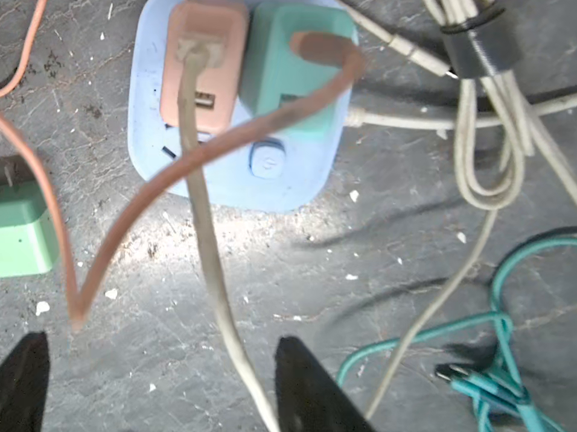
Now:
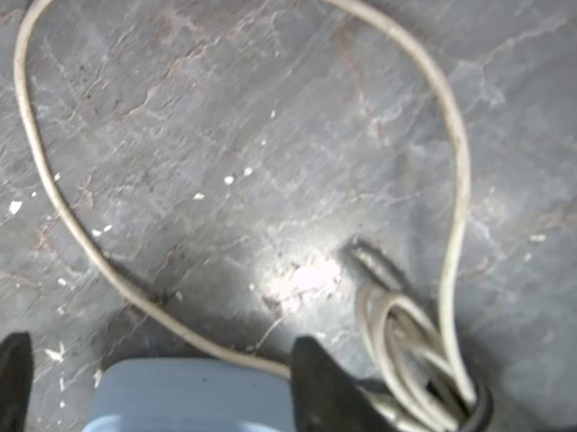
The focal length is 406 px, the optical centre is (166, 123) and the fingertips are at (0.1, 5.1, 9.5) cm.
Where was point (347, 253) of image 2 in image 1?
out of view
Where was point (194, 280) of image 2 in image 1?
out of view
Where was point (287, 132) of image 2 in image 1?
out of view
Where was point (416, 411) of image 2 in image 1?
[448, 2]
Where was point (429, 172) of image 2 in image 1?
out of view
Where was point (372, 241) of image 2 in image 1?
out of view
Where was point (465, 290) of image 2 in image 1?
out of view
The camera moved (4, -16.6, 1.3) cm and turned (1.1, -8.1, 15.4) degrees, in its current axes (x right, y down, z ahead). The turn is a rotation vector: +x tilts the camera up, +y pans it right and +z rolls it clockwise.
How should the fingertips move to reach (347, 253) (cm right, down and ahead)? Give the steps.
Match in image 1: out of view, so can't triangulate
Depth by eye ≈ 14.9 cm
Right of the camera ≈ 6.7 cm
Down from the camera ≈ 4.5 cm
Offset = (right, down, depth) - fingertips = (6.7, 4.5, 14.9) - (0.1, 5.1, 9.5) = (6.6, -0.6, 5.4) cm
Between the fingers? no
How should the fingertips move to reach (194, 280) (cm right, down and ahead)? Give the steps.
Match in image 1: out of view, so can't triangulate
Depth by eye ≈ 16.7 cm
Right of the camera ≈ 1.1 cm
Down from the camera ≈ 6.1 cm
Offset = (right, down, depth) - fingertips = (1.1, 6.1, 16.7) - (0.1, 5.1, 9.5) = (1.0, 1.0, 7.2) cm
Between the fingers? no
